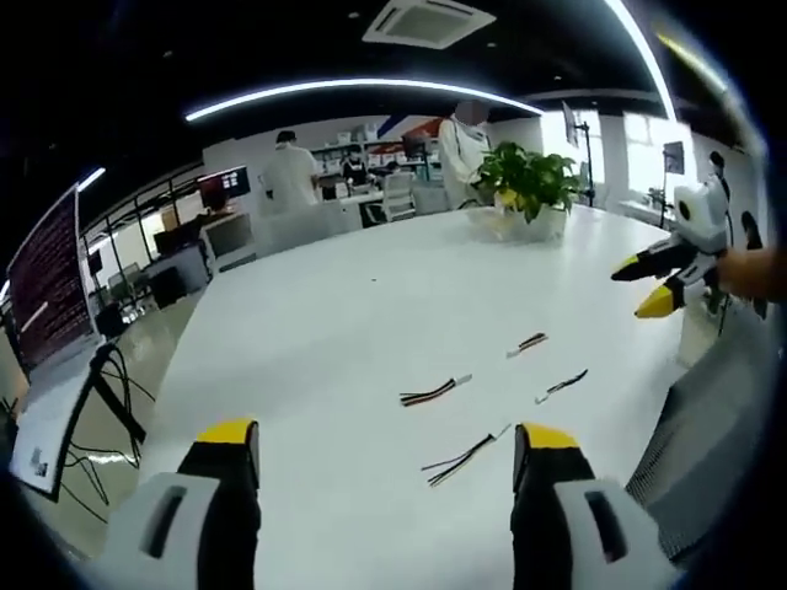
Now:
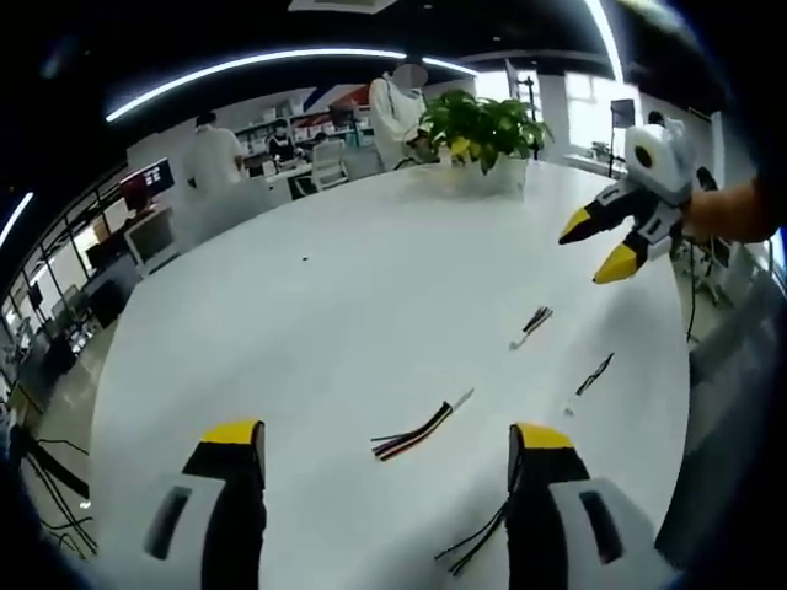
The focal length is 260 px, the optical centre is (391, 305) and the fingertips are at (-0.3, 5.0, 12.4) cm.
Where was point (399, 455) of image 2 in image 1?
[415, 404]
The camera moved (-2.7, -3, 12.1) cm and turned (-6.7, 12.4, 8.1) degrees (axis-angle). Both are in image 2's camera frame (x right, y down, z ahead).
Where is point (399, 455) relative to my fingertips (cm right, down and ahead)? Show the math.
Match in image 1: (415, 404)
Lens distortion: too large to triangulate
Depth by eye: about 16.2 cm
Right of the camera: about 0.5 cm
Down from the camera: about 10.6 cm
Offset = (right, down, depth) - fingertips = (0.5, 10.6, 16.2) - (-0.3, 5.0, 12.4) = (0.8, 5.6, 3.8) cm
Would closing now pinch that exact spot? no
